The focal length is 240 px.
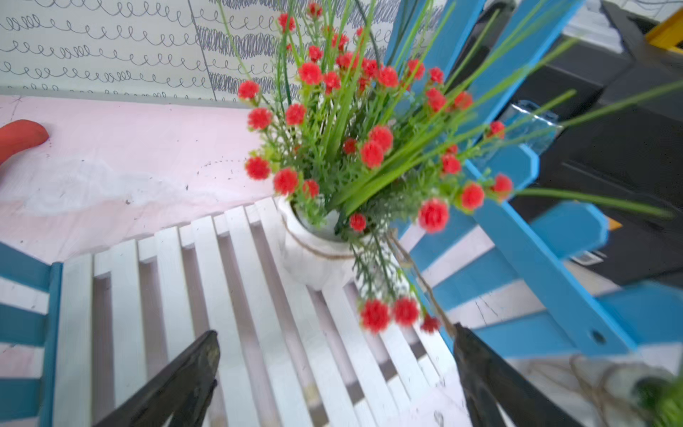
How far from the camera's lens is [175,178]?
279 millimetres

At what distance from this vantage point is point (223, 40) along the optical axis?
0.32 m

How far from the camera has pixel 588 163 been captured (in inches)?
8.30

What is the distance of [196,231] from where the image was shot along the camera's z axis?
0.23 m

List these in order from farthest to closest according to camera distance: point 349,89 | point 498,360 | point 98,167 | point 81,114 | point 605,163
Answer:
point 81,114, point 98,167, point 605,163, point 349,89, point 498,360

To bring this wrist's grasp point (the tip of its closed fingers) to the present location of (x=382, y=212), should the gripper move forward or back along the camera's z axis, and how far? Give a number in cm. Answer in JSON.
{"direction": "forward", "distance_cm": 2.9}

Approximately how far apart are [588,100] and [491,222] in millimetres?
143

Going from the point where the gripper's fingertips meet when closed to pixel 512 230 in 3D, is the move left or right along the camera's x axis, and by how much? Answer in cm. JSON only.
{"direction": "right", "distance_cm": 9.3}

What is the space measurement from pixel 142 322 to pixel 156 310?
1.2 centimetres

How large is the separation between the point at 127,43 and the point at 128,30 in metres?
0.02

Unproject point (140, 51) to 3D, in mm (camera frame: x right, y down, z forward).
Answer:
(-262, -196, 318)

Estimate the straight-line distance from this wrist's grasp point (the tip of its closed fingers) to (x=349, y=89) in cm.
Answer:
10.1

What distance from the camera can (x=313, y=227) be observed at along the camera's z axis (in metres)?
0.16

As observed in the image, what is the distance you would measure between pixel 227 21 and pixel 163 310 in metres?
0.32

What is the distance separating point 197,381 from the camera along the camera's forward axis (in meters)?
0.08

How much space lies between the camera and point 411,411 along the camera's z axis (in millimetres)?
198

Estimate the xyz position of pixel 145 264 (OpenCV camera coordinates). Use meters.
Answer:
(-0.171, 0.048, 0.213)

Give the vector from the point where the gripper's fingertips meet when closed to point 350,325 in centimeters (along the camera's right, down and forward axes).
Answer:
(1.2, 4.5, 11.2)

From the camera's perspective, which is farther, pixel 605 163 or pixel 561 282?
pixel 605 163

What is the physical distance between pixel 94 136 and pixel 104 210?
0.11 metres

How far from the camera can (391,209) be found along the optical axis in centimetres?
12.2

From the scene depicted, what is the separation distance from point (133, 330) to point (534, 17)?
0.30m

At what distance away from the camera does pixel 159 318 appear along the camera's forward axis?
193 mm

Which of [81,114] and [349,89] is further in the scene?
[81,114]

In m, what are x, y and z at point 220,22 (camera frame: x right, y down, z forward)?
(-0.146, -0.218, 0.300)

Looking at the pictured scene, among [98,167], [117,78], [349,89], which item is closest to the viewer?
[349,89]

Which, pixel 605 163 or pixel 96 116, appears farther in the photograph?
pixel 96 116
